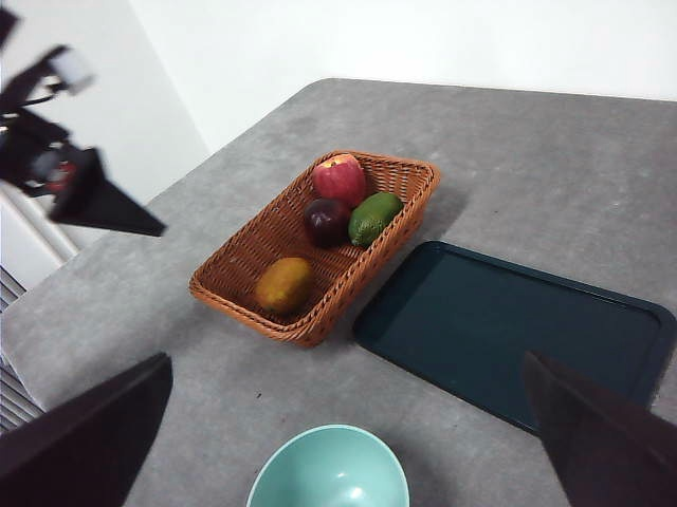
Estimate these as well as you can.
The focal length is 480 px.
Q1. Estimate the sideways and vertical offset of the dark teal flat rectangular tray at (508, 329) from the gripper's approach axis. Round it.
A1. Right by 15 centimeters; down by 16 centimeters.

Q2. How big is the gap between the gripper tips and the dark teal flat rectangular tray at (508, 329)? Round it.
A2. 37 centimeters.

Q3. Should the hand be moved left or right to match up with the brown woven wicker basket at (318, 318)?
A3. Left.

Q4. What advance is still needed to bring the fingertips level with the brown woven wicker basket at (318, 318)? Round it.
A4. 30 centimeters.

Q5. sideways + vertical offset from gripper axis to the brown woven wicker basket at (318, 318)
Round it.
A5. Left by 3 centimeters; down by 16 centimeters.

